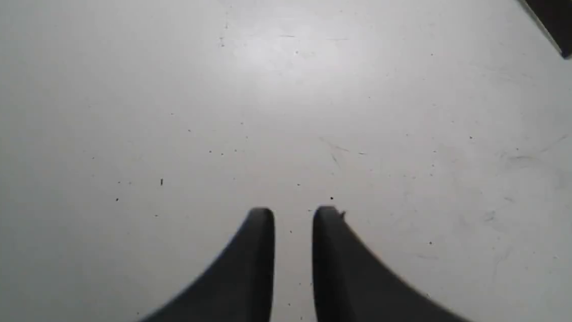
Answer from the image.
the fan at (x=559, y=10) distance to camera: 31.8 centimetres.
depth of the spot at pixel (x=23, y=16): 31.3 centimetres.
the spot at pixel (x=372, y=237) distance to camera: 29.3 centimetres.
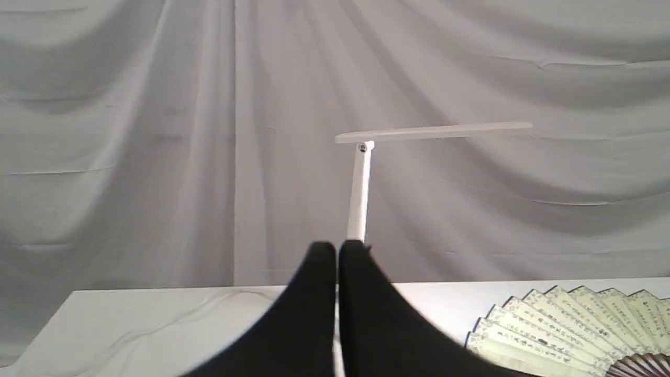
the spot at pixel (x=459, y=305) distance to camera: 87.5 centimetres.
depth of the lamp at (x=361, y=189): 75.9 centimetres.
the spot at pixel (x=145, y=123) distance to camera: 163.1 centimetres.
